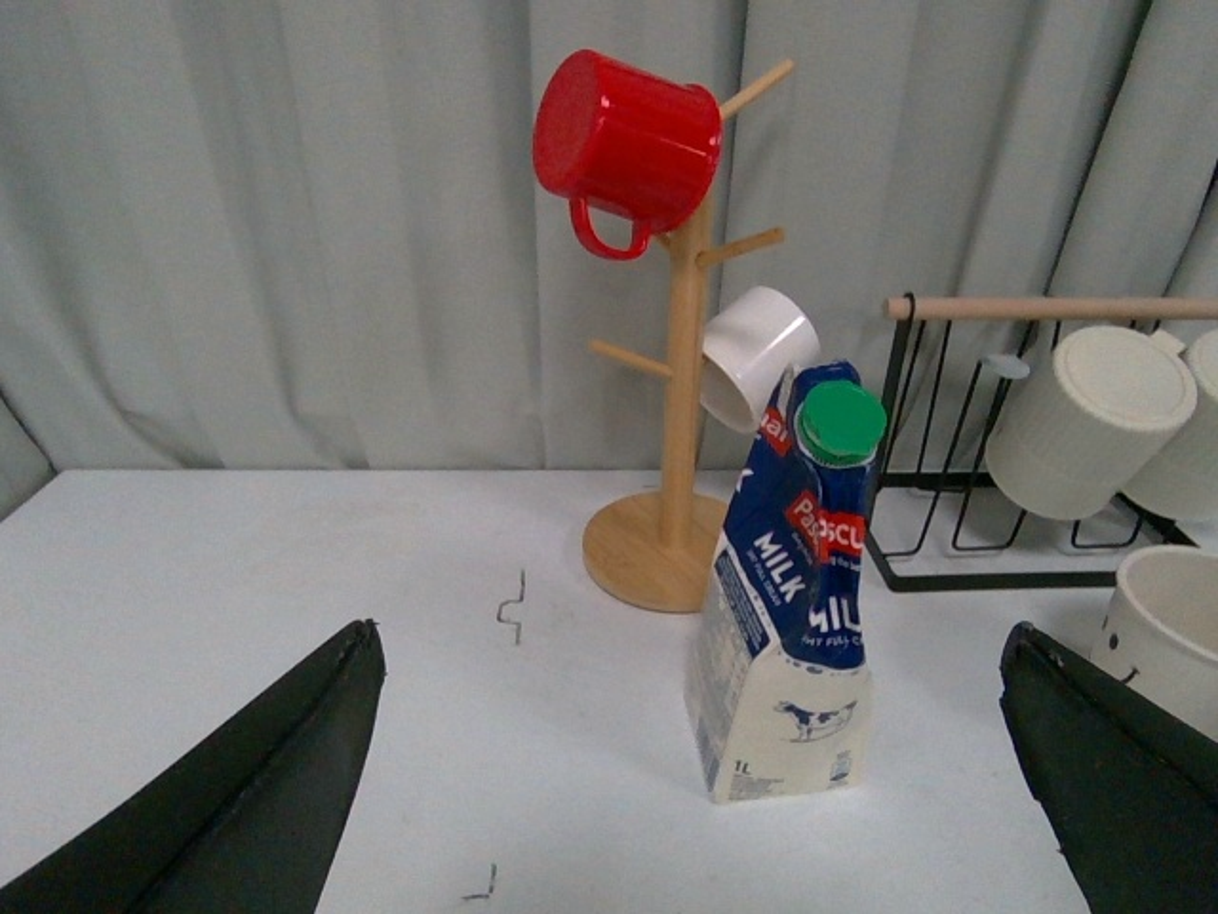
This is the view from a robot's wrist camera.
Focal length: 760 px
Query: The cup at (628, 141) width, in centimetres? Number only.
Result: 8.9
Query: How far does the camera sit from the cup at (628, 141), in centimetres? Number only.
Result: 34.5
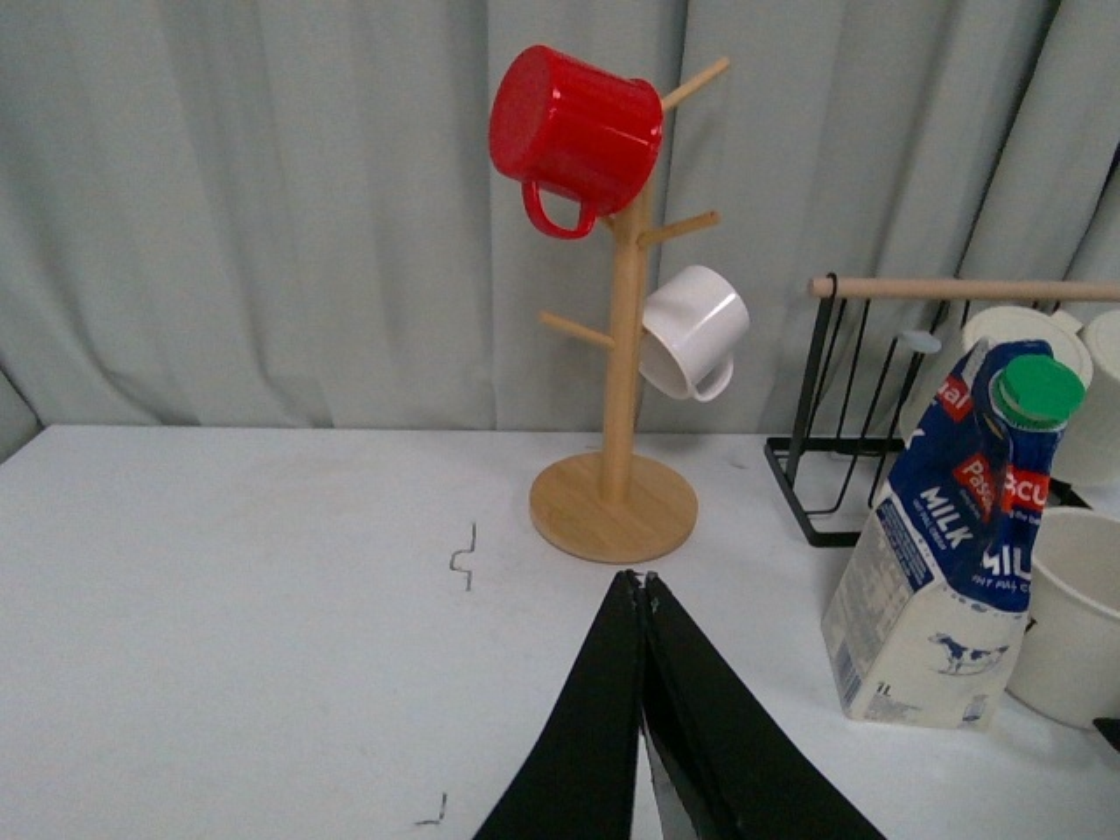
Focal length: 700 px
Query: How far does the camera sit from the cup at (573, 126), in centimetres? Number only.
Result: 34.4
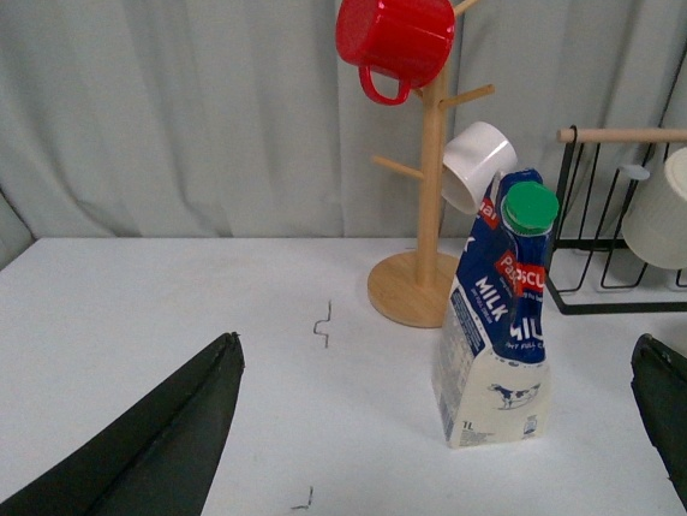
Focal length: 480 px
Query: How far does the camera sit from the cup at (393, 28), in centimetres? Number only.
Result: 34.4
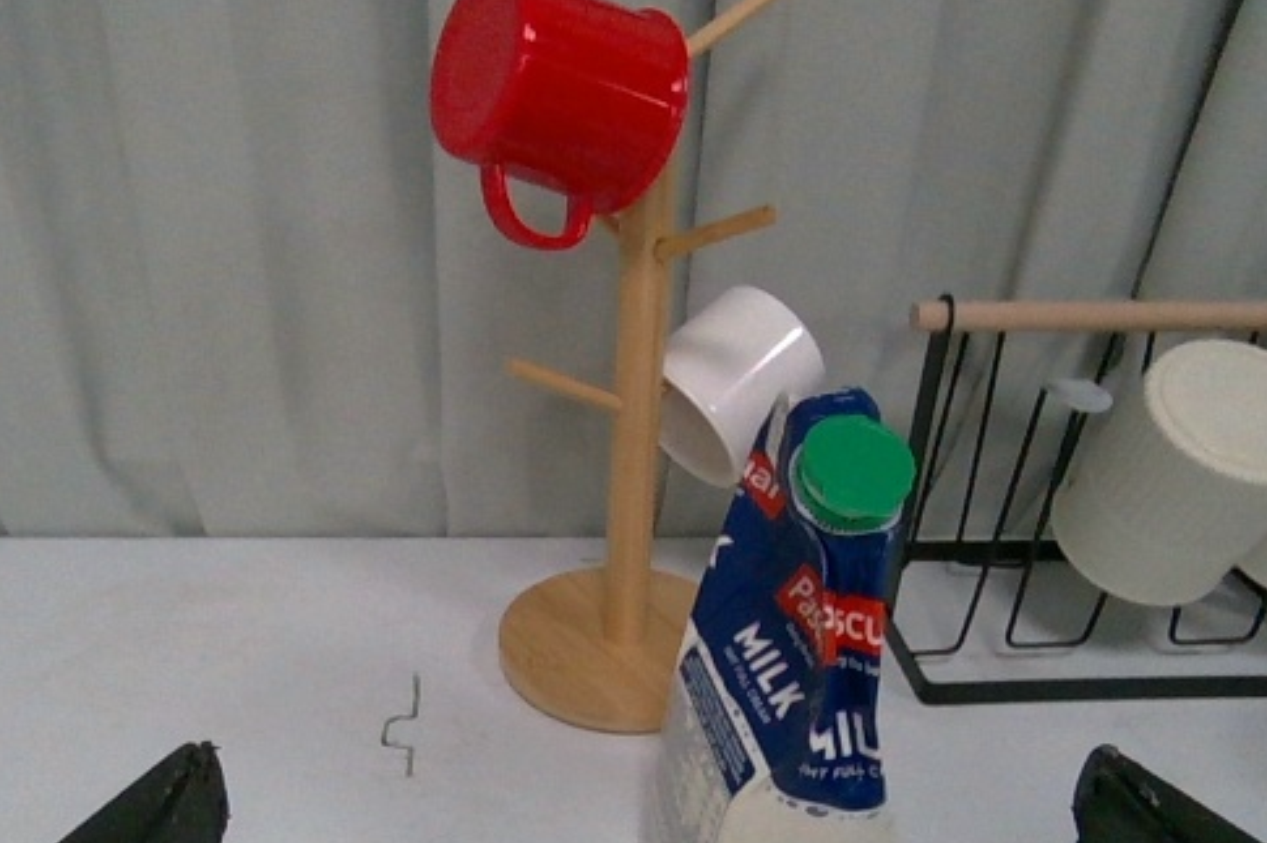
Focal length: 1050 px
Query: How far does the camera sit from the cup at (555, 82), in centimetres? Number only.
Result: 34.3
